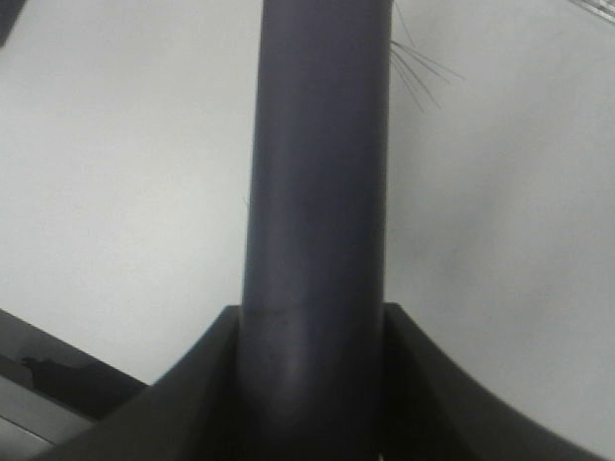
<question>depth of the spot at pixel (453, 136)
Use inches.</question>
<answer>13.9 in</answer>
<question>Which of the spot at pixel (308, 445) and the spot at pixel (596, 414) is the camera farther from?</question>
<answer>the spot at pixel (596, 414)</answer>
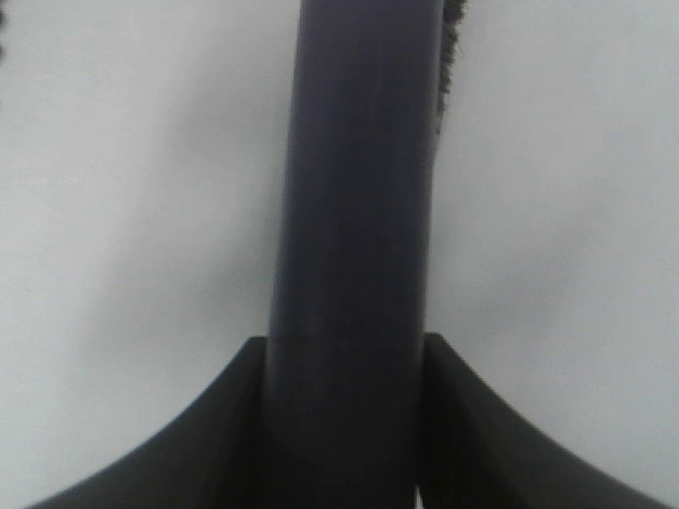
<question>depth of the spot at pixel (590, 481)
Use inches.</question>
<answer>2.7 in</answer>
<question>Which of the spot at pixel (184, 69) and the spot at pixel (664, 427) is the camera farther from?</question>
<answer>the spot at pixel (664, 427)</answer>
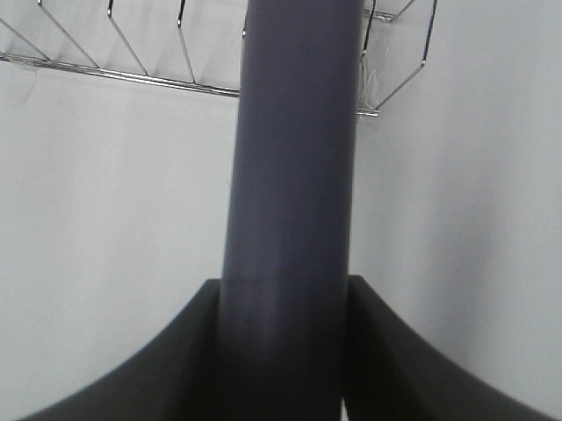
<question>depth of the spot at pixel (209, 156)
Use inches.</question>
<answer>13.9 in</answer>
